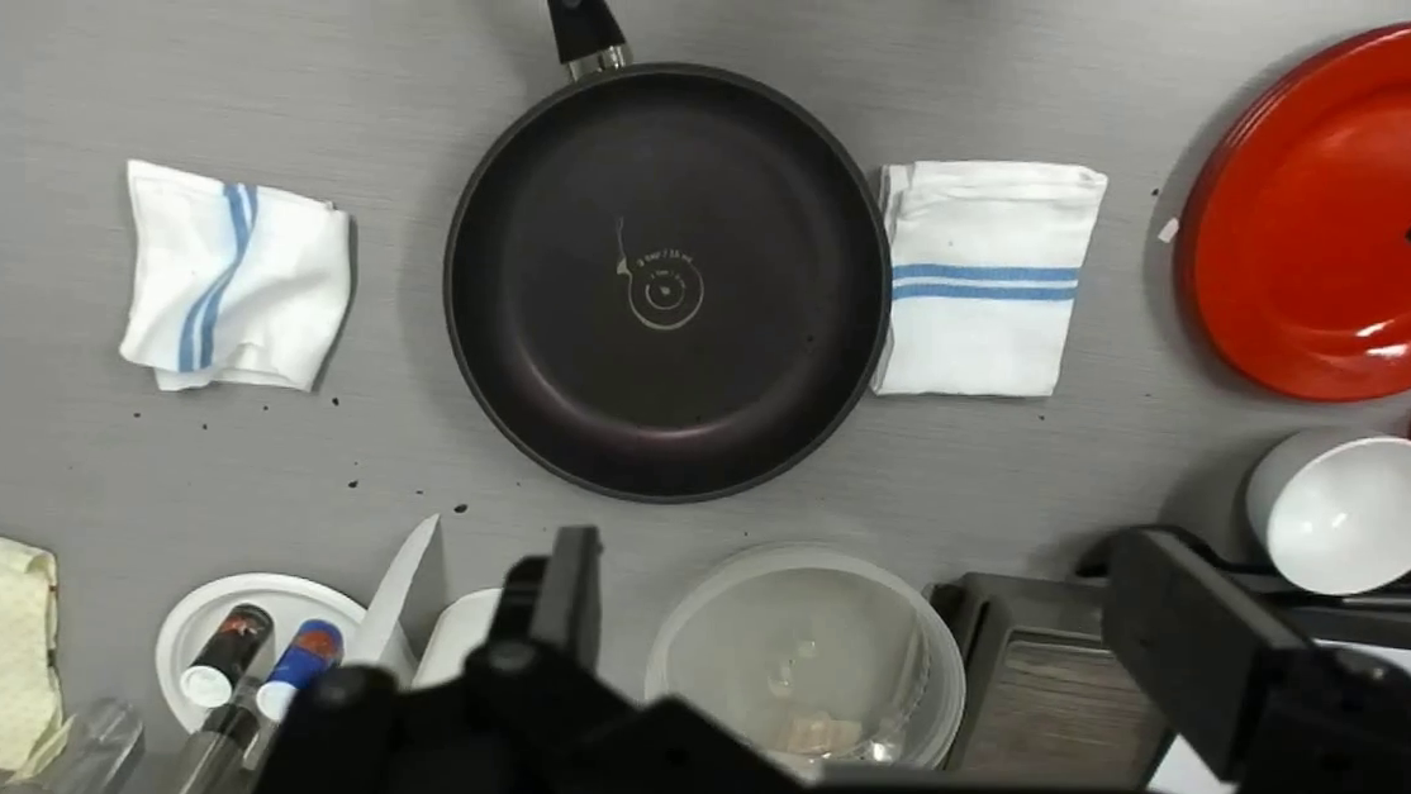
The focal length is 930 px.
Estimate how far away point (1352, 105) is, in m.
0.62
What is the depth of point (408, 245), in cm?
68.9
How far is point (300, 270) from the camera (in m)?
0.66
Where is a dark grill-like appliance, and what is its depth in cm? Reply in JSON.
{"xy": [1043, 597], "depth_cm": 70.9}
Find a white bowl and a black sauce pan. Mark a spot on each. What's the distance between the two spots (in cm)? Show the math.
White bowl: at (1359, 513), depth ≈ 69.0 cm
Black sauce pan: at (666, 380), depth ≈ 70.1 cm
Gap in the image plane ≈ 52.3 cm
Depth gap = 70.1 - 69.0 = 1.1 cm
Straight-line distance = √(gap in the image plane² + depth gap²) = √(52.3² + 1.1²) = 52.3 cm
